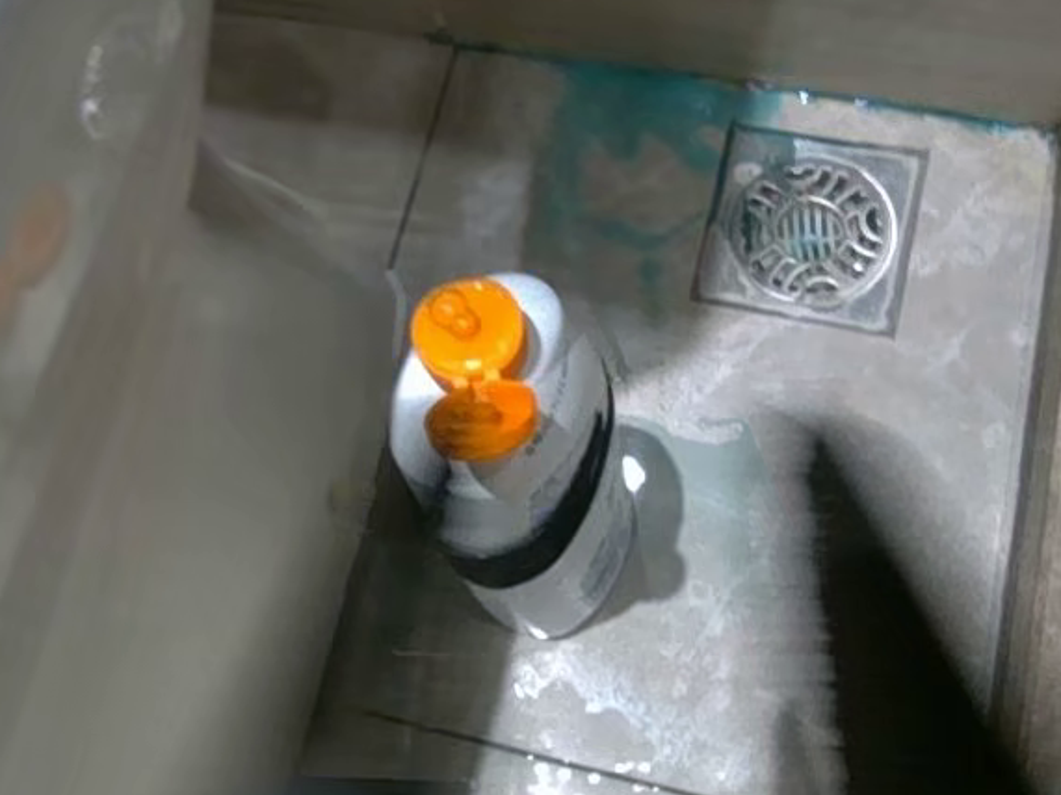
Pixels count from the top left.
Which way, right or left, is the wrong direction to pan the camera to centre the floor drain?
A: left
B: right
A: left
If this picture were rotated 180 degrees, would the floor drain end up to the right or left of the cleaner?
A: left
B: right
A: left
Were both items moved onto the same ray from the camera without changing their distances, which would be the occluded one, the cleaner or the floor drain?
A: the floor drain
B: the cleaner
A: the floor drain
